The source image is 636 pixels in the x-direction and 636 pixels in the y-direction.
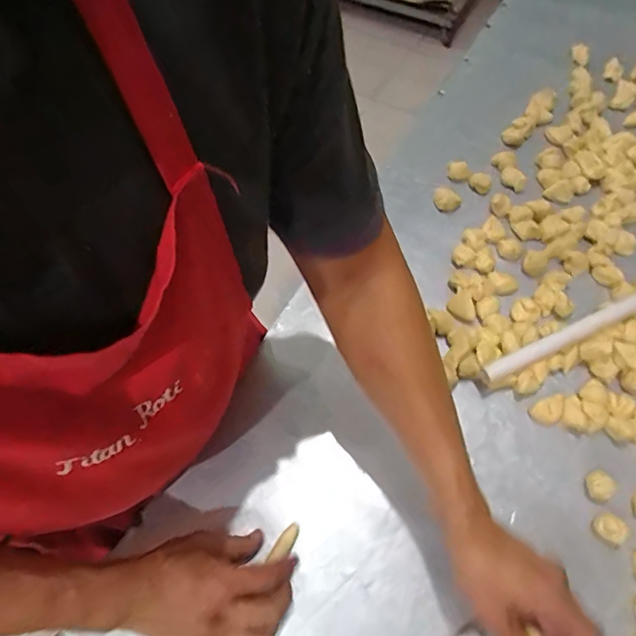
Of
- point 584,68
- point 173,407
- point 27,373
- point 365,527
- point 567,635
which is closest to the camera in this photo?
point 27,373

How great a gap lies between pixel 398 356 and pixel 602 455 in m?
0.310

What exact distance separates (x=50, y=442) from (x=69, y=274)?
10.4cm

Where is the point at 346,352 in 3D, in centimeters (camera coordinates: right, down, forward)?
(2.6, 3.2, 42.9)

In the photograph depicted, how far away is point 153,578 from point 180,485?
0.433 feet

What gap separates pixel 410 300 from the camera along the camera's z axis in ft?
1.321

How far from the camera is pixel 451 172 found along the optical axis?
0.735m

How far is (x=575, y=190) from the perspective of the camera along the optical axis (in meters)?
0.720

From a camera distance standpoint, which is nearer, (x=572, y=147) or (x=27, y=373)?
(x=27, y=373)

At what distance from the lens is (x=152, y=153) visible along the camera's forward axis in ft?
0.720

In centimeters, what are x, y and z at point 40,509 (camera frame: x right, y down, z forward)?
(-18.3, 12.7, 31.4)

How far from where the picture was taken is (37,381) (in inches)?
9.05

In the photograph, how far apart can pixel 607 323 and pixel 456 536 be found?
1.166ft

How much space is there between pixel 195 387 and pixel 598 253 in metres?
0.585

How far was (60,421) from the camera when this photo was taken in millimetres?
260

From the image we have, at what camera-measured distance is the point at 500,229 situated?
2.225ft

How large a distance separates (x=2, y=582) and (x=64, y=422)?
206 mm

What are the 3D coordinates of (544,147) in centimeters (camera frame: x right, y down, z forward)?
(36.1, -27.1, 77.3)

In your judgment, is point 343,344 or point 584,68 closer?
point 343,344

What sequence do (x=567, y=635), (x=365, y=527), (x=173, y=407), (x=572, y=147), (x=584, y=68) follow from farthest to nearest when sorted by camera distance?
(x=584, y=68)
(x=572, y=147)
(x=365, y=527)
(x=567, y=635)
(x=173, y=407)

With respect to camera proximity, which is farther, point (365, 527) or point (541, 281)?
point (541, 281)

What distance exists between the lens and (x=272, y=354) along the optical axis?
0.606 m

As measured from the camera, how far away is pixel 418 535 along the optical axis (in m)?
0.494
